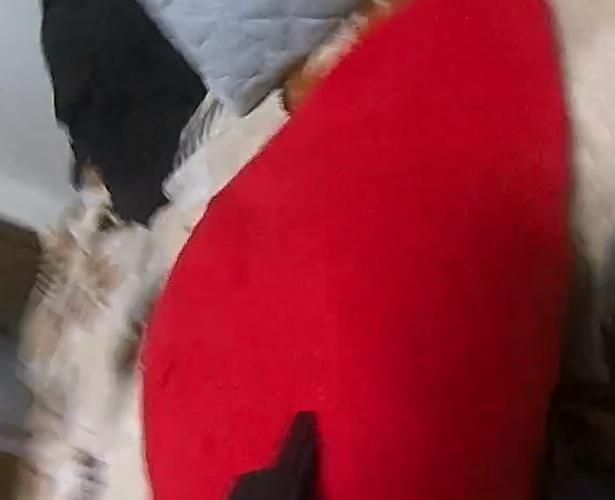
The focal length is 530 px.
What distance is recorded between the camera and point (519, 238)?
120 millimetres

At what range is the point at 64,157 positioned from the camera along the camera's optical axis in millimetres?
1196

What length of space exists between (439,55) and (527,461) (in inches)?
4.93

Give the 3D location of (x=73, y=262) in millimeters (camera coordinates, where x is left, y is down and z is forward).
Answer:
(360, 14, 755)

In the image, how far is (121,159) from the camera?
541 millimetres

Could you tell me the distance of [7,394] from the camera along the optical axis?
1.18m

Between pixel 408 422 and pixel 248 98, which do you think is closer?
pixel 408 422

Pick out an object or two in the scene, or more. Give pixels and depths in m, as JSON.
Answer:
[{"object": "red garment", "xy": [374, 232], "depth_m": 0.134}]

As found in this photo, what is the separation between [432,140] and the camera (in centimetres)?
14.3

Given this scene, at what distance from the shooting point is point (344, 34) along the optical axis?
0.27m

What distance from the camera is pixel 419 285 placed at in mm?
118

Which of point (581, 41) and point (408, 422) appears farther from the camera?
point (581, 41)

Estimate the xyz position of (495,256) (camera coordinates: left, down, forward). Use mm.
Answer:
(-44, 1, 118)

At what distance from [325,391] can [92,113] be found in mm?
501

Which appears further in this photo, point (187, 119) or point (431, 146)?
point (187, 119)

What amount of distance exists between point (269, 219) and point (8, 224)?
1387mm

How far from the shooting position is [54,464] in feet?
1.99

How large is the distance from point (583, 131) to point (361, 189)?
6.8 centimetres
